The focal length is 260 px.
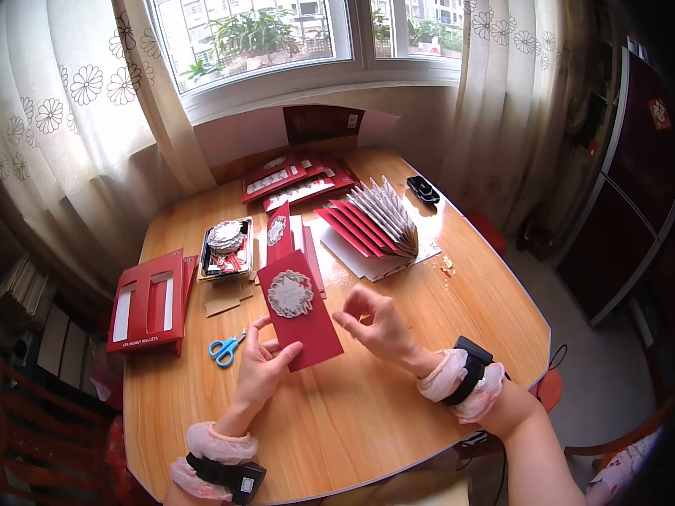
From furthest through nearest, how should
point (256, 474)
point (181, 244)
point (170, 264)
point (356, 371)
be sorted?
point (181, 244) > point (170, 264) > point (356, 371) > point (256, 474)

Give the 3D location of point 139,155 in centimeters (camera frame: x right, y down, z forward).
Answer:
(-57.9, -29.5, 56.5)

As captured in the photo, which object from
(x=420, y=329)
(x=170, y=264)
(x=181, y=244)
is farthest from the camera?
(x=181, y=244)

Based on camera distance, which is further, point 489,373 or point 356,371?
point 356,371

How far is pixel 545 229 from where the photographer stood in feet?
4.847

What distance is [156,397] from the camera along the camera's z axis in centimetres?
32.7

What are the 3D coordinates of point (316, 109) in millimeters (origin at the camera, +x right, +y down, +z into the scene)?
(-53, -437, 701)

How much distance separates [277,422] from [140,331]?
0.999 feet

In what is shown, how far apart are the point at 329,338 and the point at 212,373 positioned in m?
0.218

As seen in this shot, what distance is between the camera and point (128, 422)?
0.283 meters

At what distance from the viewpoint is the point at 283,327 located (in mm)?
375

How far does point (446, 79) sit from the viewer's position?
2.645ft

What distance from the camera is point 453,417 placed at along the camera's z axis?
308 millimetres

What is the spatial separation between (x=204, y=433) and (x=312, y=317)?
0.770 feet

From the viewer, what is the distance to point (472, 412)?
10.58 inches

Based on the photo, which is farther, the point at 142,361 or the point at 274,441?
the point at 142,361

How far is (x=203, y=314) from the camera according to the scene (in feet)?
1.488

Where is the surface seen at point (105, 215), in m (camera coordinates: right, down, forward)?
(-0.770, -0.127, 0.604)

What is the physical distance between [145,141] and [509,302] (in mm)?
1003

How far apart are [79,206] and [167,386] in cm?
67.1

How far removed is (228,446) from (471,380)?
333mm

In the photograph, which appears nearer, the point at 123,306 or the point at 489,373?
the point at 489,373

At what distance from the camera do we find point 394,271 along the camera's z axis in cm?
50.7
